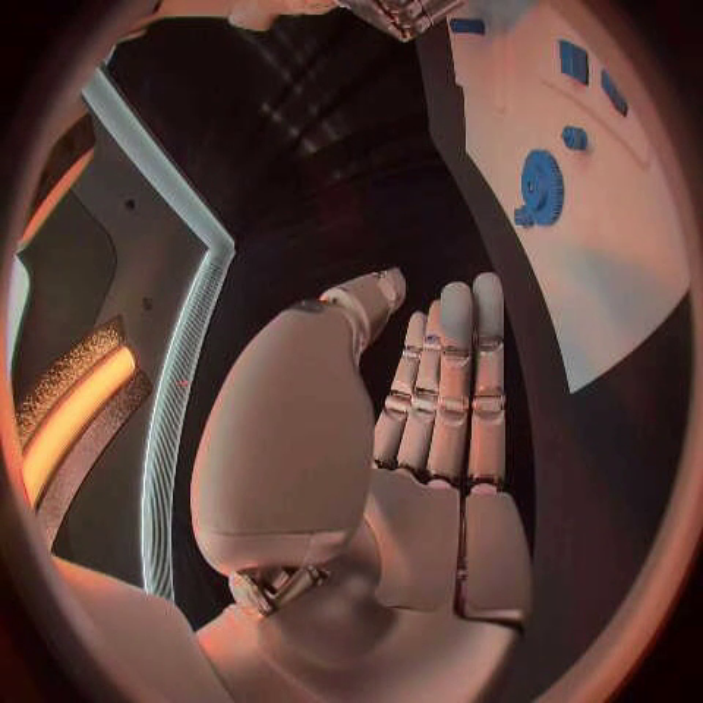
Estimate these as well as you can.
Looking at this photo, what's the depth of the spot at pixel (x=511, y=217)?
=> 0.21 metres, roughly.
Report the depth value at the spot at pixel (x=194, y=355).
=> 1.32 metres or so.
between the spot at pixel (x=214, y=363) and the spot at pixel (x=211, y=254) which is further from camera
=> The spot at pixel (x=211, y=254) sits farther back.
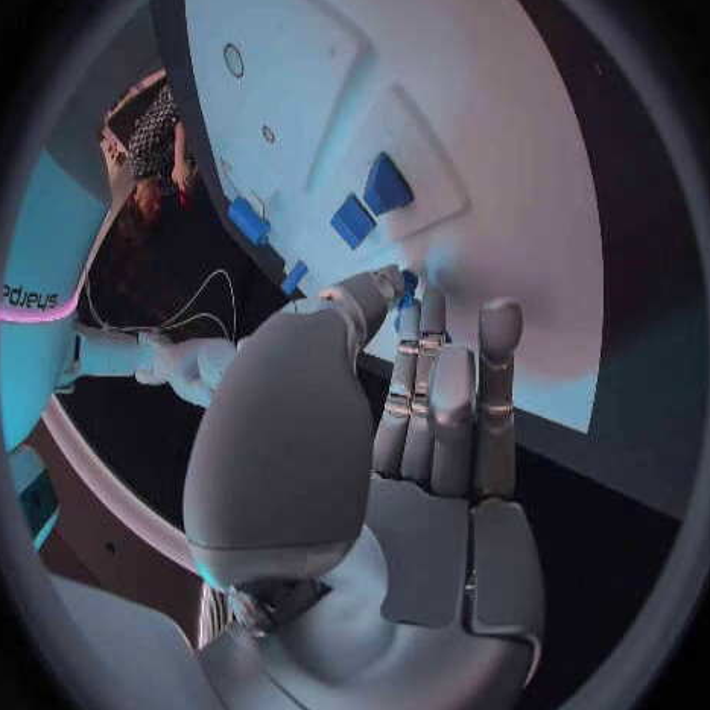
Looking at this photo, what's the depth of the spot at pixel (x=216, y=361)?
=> 0.33 metres, roughly.
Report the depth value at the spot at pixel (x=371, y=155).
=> 0.08 metres or so.
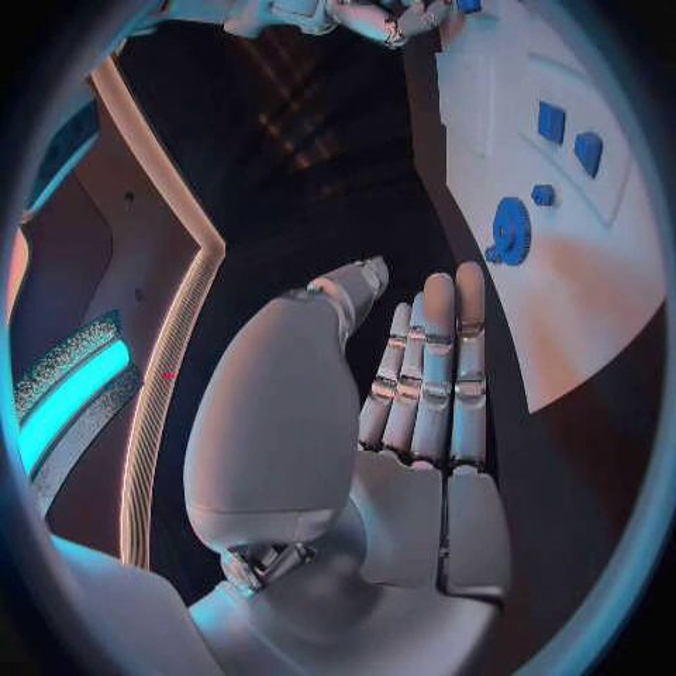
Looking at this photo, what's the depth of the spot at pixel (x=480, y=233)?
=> 0.24 metres, roughly.
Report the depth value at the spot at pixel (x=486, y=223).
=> 0.21 metres or so.
